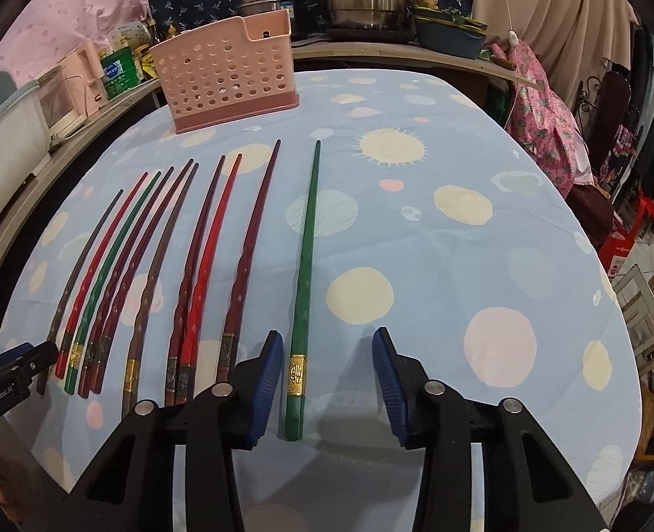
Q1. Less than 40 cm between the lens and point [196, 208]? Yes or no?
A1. Yes

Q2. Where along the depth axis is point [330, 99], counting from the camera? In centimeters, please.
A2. Roughly 32.2 cm

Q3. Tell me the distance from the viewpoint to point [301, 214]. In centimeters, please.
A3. Roughly 18.4 cm

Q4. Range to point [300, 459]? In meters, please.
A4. Roughly 0.096 m

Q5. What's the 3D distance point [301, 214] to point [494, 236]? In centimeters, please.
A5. Roughly 13.7 cm

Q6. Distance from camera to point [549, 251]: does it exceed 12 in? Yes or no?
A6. No

